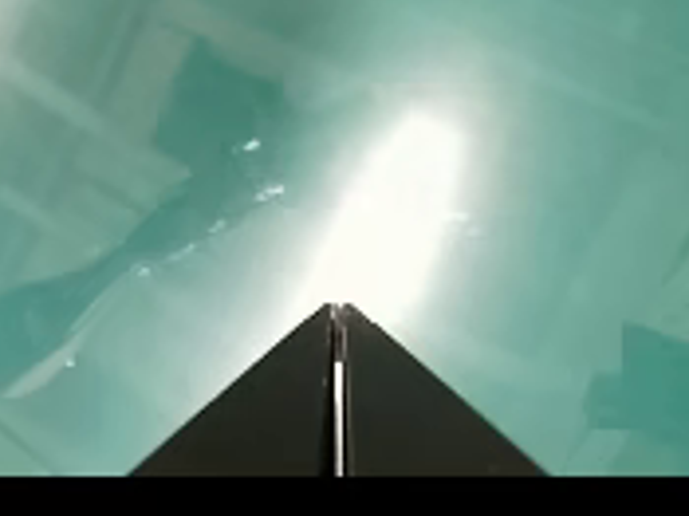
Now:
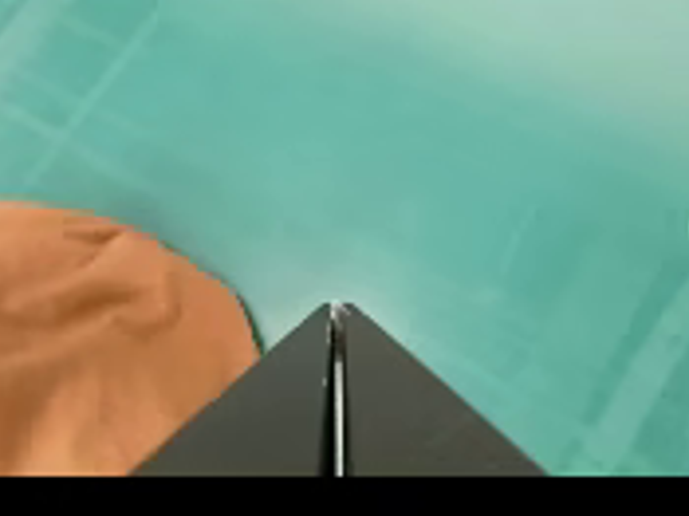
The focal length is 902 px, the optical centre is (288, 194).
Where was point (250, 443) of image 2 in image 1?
on the gripper
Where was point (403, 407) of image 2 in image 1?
on the gripper
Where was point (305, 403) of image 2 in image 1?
on the gripper
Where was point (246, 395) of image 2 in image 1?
on the gripper
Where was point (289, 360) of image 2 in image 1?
on the gripper
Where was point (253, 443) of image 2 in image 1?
on the gripper
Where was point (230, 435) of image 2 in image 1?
on the gripper
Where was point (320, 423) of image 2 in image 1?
on the gripper
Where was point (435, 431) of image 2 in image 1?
on the gripper
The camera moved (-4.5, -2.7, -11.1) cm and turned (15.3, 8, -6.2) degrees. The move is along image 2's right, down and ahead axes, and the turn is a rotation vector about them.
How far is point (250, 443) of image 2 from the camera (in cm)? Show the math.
Match in image 1: it moves with the camera, so can't triangulate
Depth ≈ 11.2 cm
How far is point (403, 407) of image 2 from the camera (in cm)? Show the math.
Match in image 1: it moves with the camera, so can't triangulate
Depth ≈ 12.4 cm
